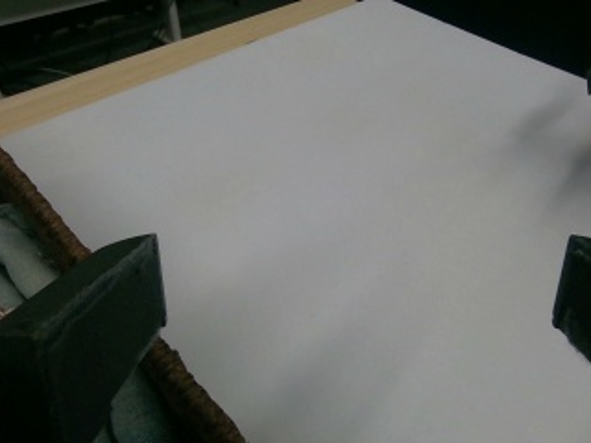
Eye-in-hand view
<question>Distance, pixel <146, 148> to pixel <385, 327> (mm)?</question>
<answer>262 millimeters</answer>
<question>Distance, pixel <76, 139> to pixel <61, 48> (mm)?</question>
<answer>1750 millimeters</answer>
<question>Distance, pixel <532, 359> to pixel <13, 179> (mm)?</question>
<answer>307 millimeters</answer>
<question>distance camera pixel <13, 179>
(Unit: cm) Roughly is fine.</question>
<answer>17 centimeters</answer>
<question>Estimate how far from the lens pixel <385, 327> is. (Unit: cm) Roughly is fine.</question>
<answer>27 centimeters</answer>
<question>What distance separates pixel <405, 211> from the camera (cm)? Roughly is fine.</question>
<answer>34 centimeters</answer>
